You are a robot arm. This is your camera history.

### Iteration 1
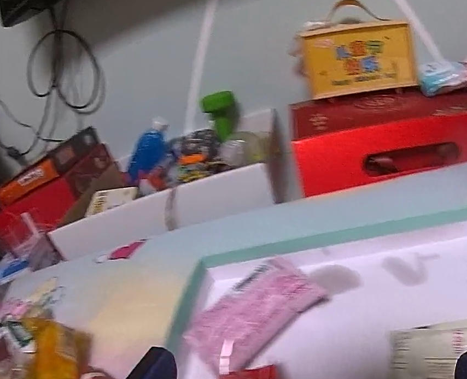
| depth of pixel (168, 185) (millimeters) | 636 |
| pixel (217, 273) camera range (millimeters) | 311 |
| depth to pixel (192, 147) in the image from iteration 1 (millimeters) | 690 |
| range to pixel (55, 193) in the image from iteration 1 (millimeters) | 647 |

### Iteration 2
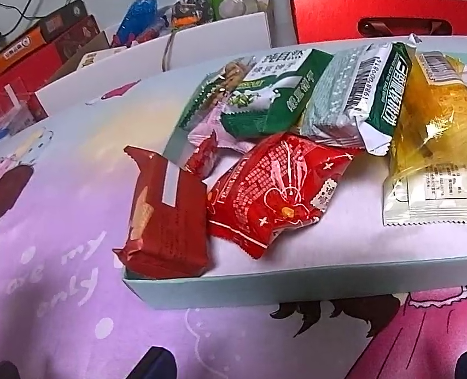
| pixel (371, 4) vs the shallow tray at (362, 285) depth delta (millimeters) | 276 |
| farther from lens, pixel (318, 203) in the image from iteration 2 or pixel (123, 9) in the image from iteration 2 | pixel (123, 9) in the image from iteration 2 |
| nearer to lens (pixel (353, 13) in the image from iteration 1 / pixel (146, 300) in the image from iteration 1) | pixel (146, 300) in the image from iteration 1 |
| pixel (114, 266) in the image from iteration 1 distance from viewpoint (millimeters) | 419 |
